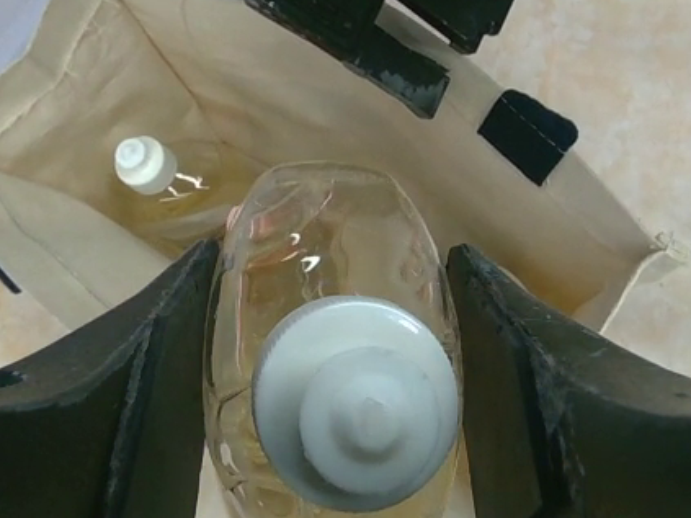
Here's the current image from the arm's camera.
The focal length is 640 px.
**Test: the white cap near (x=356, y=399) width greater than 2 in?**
no

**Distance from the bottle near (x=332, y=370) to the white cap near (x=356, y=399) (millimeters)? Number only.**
6

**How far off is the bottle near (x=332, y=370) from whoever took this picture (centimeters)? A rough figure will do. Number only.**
10

